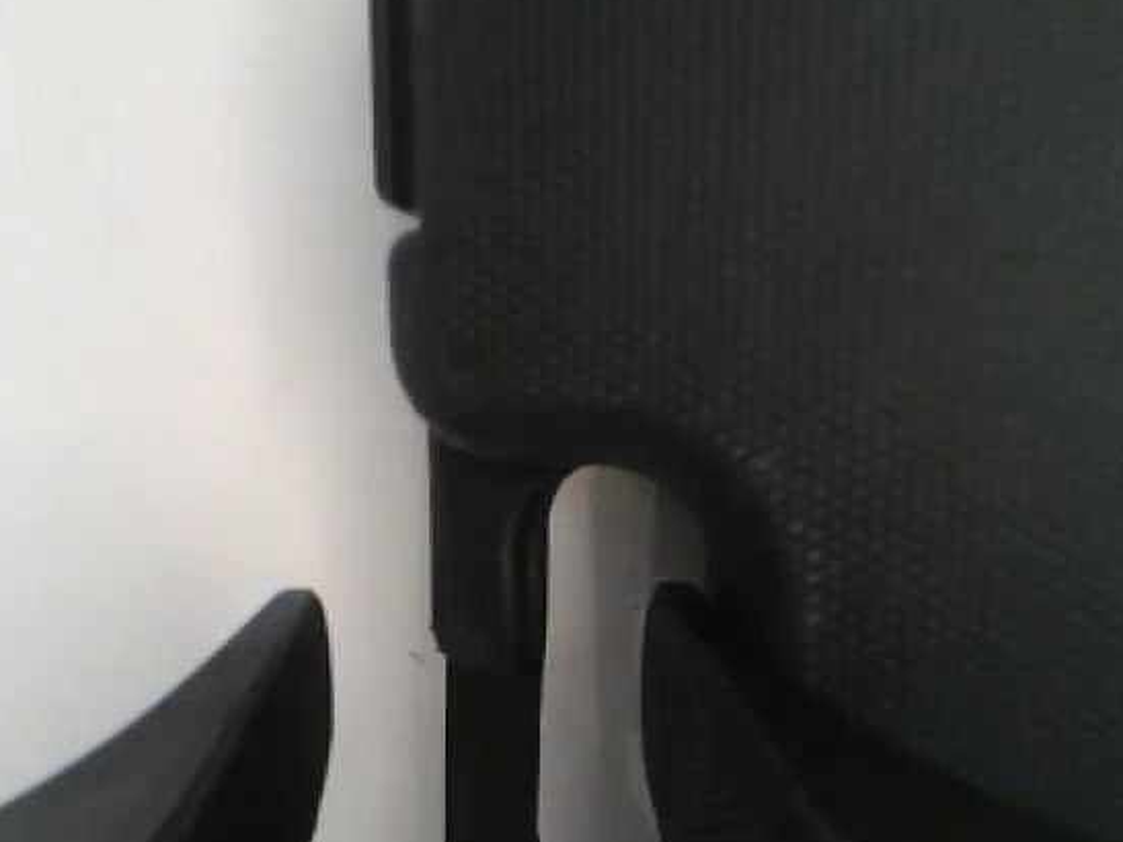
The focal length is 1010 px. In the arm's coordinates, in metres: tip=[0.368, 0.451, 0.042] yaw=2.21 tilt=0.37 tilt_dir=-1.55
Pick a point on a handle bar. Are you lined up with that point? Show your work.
Handle bar: pixel (485, 789)
Going straight down, the gripper lands at: (520, 669)
Offset right in the image ≈ -0.006 m
Offset up in the image ≈ -0.022 m
Image right, in the arm's axes = (cos(yaw), sin(yaw)) = (cos(2.21), sin(2.21)) = (-0.597, 0.803)
Image up, in the arm's axes = (-sin(yaw), cos(yaw)) = (-0.803, -0.597)
Move = offset right * image right + offset up * image up = -0.006 * (-0.597, 0.803) + (-0.022) * (-0.803, -0.597) = (0.021, 0.008) m
Target = tip + move = (0.368, 0.451) + (0.021, 0.008) = (0.389, 0.459) m
Distance to move = sqrt(0.021^2 + 0.008^2) = 0.022 m
Lined up (within 0.02 m)? 0.022 >= 0.02, so no
